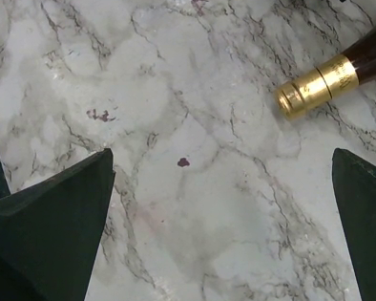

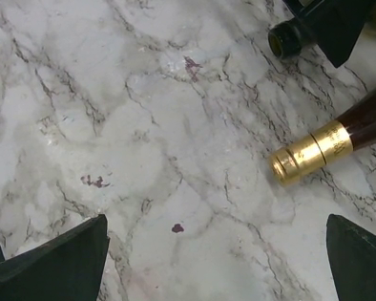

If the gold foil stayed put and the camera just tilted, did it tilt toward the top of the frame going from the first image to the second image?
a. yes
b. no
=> a.
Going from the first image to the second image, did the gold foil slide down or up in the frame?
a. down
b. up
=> a.
